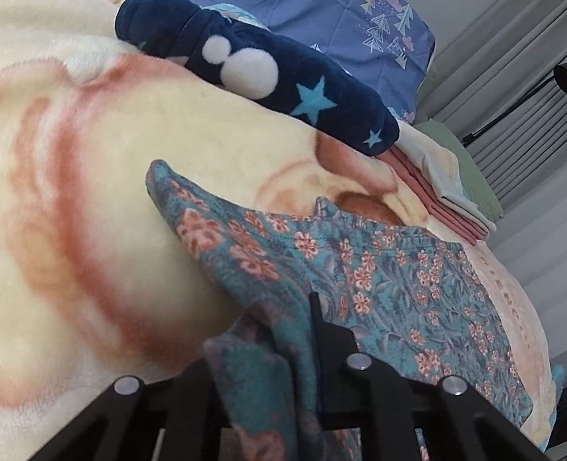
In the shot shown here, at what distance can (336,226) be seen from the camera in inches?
9.50

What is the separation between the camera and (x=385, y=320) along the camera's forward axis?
8.60 inches

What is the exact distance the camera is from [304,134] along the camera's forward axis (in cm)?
30.4

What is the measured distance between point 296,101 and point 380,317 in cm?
23.5

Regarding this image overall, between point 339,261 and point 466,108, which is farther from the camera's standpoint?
point 466,108

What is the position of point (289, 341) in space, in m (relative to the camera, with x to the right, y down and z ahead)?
(0.002, 0.032, 0.086)

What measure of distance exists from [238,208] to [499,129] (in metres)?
1.459

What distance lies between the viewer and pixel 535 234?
993 mm

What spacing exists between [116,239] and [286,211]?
0.391 ft

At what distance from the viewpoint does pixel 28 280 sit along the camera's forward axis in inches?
3.62

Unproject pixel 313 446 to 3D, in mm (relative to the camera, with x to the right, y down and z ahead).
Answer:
(7, 55, 66)

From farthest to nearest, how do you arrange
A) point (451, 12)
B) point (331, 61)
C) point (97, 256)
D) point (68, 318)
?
point (451, 12), point (331, 61), point (97, 256), point (68, 318)

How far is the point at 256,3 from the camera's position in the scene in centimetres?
72.1

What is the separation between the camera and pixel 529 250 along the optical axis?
100.8 cm

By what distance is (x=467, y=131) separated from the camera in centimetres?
127.7

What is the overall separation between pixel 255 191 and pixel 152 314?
113 millimetres

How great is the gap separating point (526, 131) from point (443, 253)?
1174 mm

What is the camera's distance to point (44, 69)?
0.132 metres

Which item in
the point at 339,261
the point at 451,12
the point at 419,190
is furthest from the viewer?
the point at 451,12

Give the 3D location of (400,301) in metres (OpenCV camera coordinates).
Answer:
(0.098, 0.061, 0.246)

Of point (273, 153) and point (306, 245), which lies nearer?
point (306, 245)

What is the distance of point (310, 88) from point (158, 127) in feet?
0.633

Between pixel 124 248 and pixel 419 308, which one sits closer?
pixel 124 248
